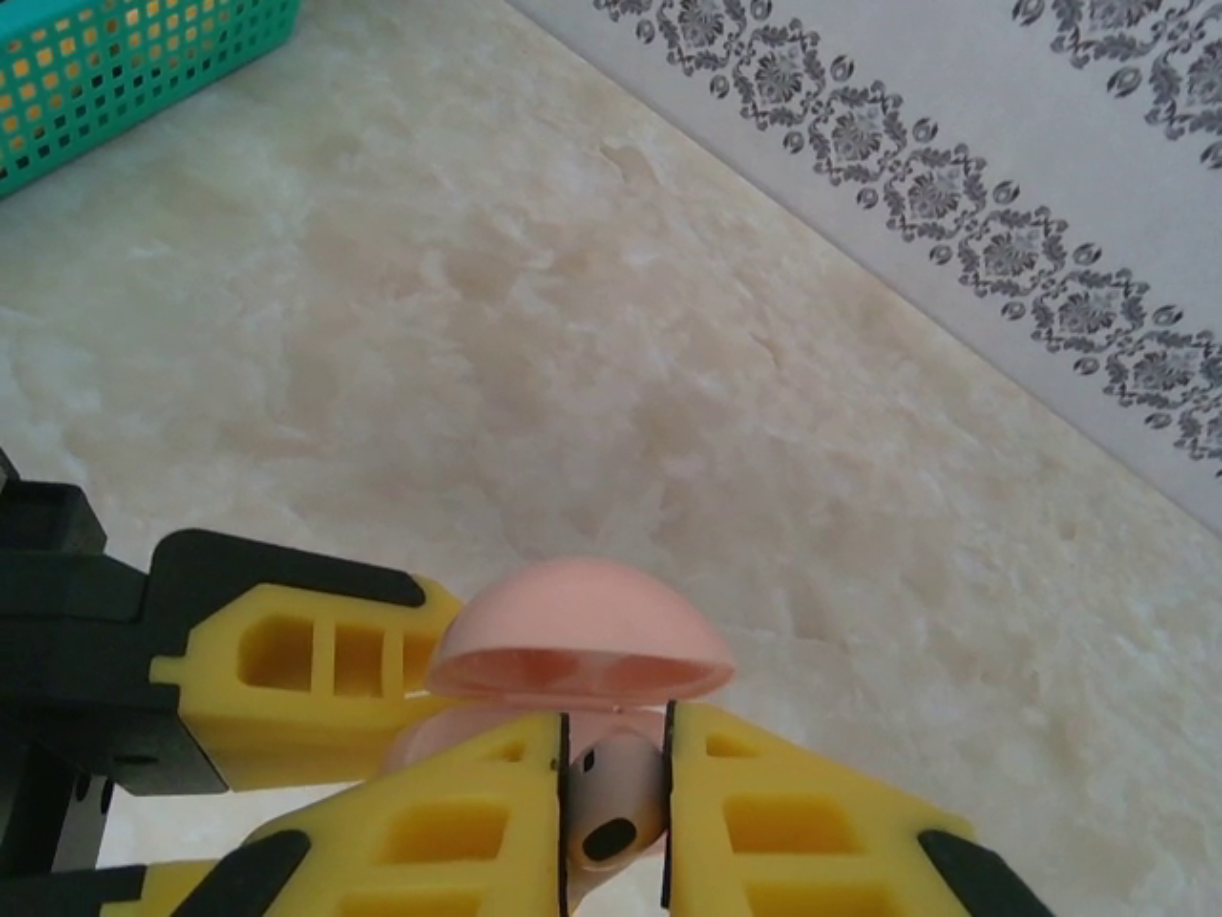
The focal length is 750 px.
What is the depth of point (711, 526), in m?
0.397
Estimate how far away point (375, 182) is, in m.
0.420
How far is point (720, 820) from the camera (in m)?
0.065
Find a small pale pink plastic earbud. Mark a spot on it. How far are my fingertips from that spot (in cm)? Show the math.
Where the fingertips would meet: at (616, 750), depth ≈ 9.3 cm
Small pale pink plastic earbud: at (617, 807), depth ≈ 7.9 cm
Forward = object depth - fingertip depth = 7.9 - 9.3 = -1.4 cm
Right of the fingertips ≈ 0.0 cm
Down from the fingertips ≈ 0.0 cm
Total distance = √(forward² + right² + down²) = √((-1.4)² + 0.0² + 0.0²) = 1.4 cm
